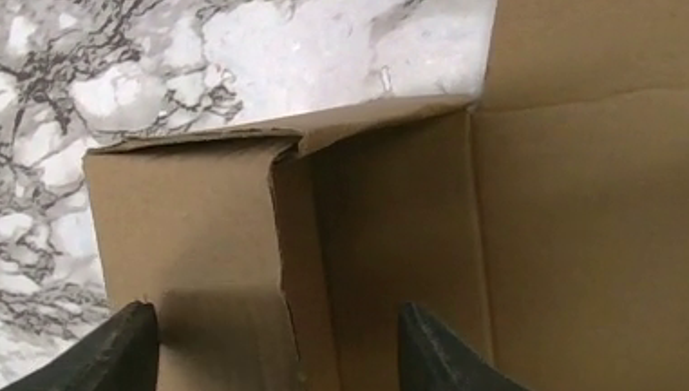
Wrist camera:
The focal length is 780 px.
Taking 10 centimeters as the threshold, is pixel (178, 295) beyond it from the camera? Yes.
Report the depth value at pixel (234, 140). 13.8 centimeters.
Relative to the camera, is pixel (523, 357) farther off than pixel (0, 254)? No.
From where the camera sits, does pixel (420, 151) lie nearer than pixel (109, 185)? No.
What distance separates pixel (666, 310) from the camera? 20.1 centimeters.
